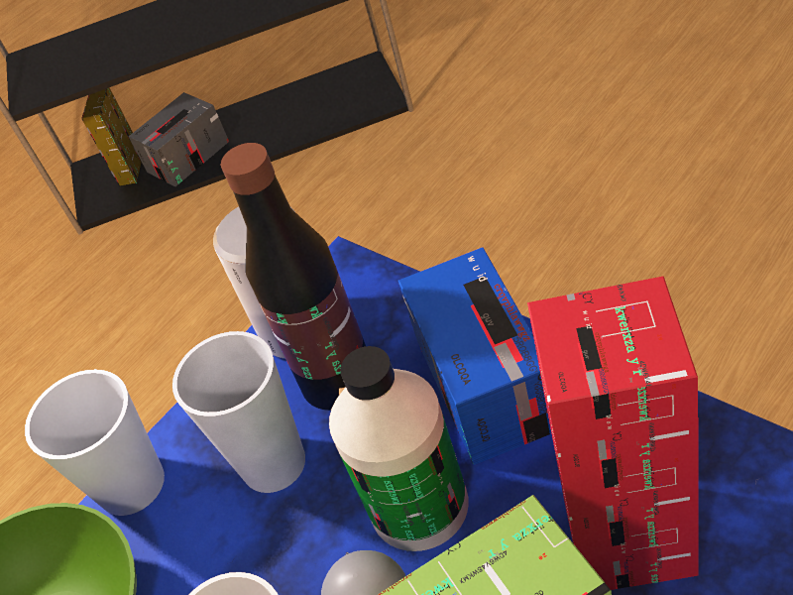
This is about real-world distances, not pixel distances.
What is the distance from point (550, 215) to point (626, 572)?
114.3 centimetres

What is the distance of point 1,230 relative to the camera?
202.9 centimetres

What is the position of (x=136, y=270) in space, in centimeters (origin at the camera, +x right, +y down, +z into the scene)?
(-46.9, -4.9, 186.6)

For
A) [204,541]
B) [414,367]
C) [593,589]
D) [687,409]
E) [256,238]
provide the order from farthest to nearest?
[414,367]
[204,541]
[256,238]
[687,409]
[593,589]

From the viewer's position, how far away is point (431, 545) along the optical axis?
2.286 ft

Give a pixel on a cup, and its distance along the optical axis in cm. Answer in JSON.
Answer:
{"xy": [79, 423], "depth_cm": 76.6}

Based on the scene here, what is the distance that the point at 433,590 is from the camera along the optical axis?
49.8cm

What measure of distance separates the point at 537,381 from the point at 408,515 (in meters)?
0.123

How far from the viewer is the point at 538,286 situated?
163.4cm

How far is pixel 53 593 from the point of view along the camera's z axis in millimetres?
736

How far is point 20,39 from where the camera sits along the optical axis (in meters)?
2.517

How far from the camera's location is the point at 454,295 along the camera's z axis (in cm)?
74.4

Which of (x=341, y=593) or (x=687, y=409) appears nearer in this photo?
(x=687, y=409)

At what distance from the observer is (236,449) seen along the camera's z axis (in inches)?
27.75

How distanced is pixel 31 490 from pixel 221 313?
1.343ft

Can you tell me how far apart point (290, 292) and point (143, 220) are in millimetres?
1332

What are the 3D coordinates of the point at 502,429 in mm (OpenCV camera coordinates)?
(73, 92, 716)

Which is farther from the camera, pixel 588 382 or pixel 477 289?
pixel 477 289
